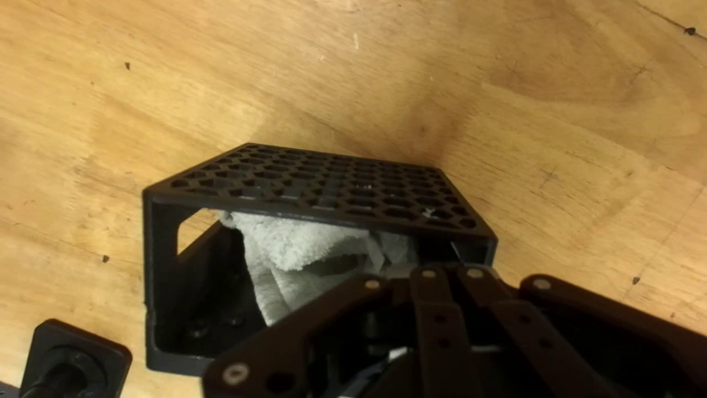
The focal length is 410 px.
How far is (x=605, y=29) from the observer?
25.0cm

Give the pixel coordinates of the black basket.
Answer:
(326, 187)

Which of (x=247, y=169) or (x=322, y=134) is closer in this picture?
(x=247, y=169)

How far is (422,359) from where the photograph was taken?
0.272 ft

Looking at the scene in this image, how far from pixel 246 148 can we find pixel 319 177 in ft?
0.24

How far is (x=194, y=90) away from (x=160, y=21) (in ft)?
0.15

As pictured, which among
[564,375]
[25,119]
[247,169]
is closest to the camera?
[564,375]

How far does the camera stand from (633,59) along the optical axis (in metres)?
0.25

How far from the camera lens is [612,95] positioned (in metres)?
0.26

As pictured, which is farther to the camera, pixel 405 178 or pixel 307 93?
pixel 307 93

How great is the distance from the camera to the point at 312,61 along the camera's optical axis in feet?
0.86

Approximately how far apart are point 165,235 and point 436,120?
181 millimetres

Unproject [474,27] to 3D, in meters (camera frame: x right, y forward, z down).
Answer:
(0.074, 0.252, -0.108)

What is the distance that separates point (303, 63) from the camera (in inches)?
10.33

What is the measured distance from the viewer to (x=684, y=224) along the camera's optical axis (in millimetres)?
283

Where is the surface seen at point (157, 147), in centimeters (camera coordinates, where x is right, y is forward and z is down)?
(-13.7, 28.2, -3.7)

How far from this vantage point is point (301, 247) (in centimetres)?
18.8

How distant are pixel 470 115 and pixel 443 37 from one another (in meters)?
0.05
